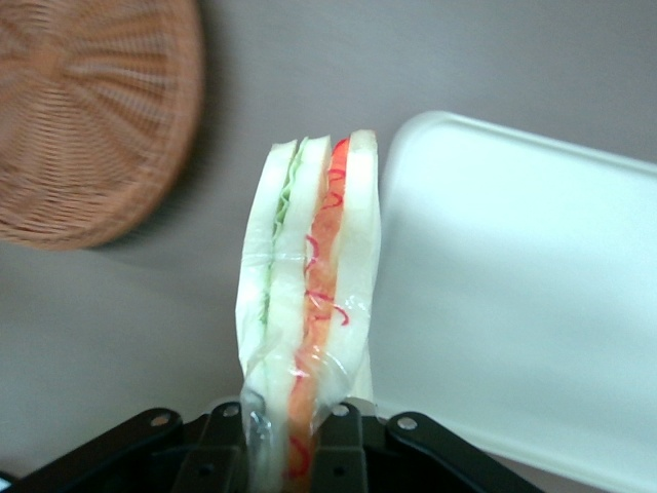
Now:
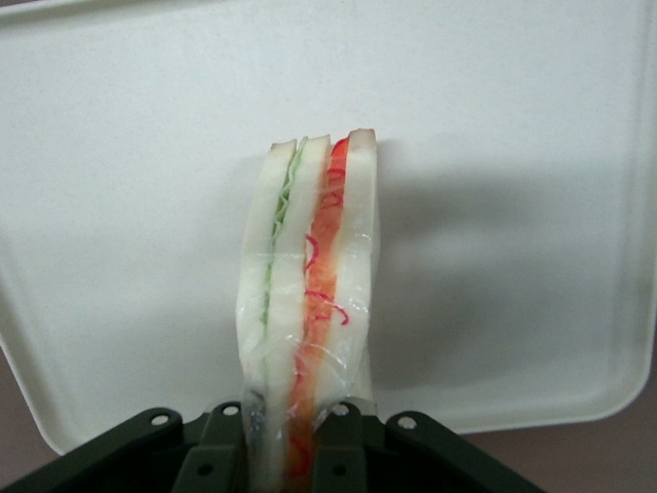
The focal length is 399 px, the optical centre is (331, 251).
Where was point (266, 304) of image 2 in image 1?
moved
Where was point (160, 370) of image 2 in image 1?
[438, 366]
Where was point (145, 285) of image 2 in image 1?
[469, 311]
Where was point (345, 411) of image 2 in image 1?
on the gripper
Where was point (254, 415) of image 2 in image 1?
on the gripper
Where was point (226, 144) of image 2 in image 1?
[586, 255]
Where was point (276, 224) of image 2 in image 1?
moved
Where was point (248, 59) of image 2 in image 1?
[636, 216]
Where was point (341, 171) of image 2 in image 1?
moved
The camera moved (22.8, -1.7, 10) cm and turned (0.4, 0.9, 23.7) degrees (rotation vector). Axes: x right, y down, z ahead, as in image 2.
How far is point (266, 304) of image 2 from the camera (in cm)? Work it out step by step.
Same point in image 1: it moved, so can't triangulate
Depth ≈ 12.3 cm
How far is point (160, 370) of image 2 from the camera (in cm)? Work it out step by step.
Same point in image 1: (438, 366)
Lens distortion: small
With the camera's turn undone = (438, 366) rotated by (-0.4, -0.9, -23.7) degrees = (469, 317)
Shift in x = 469 - 160 = 309 px
Pixels from centre = 469 - 331 = 138 px
Depth = (focal length * move right - pixels from centre * move ahead) / shift = (399 * 22.8 - 138 * 10) / 309 = (9097.2 - 1380) / 309 = 7717.2 / 309 = 25.0 cm
